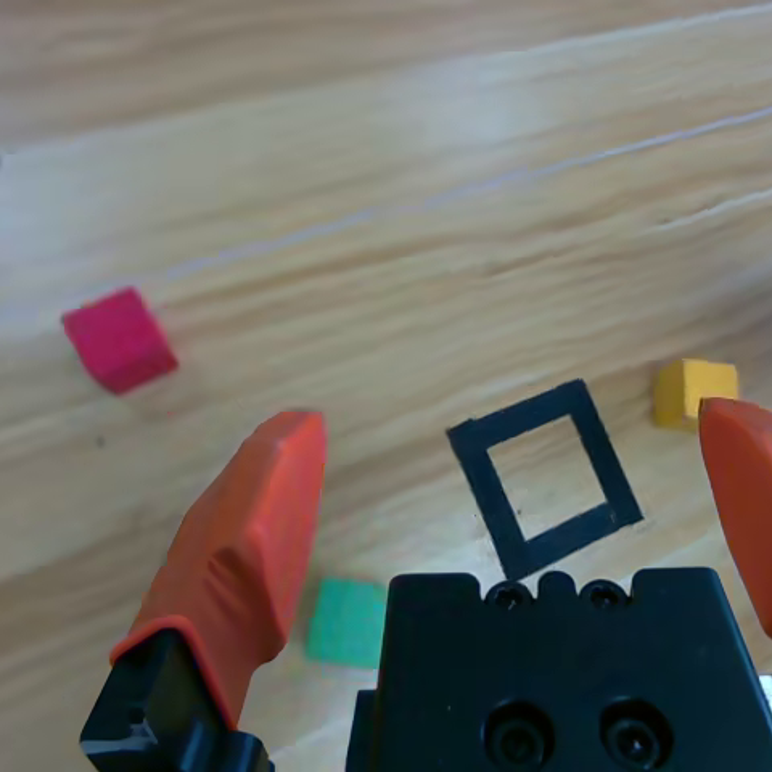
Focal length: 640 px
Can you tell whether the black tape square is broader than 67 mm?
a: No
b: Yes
b: Yes
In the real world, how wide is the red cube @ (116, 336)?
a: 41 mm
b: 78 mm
a: 41 mm
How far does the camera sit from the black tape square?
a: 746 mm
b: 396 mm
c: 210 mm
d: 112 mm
b: 396 mm
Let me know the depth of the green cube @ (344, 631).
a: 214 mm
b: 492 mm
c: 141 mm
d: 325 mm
d: 325 mm
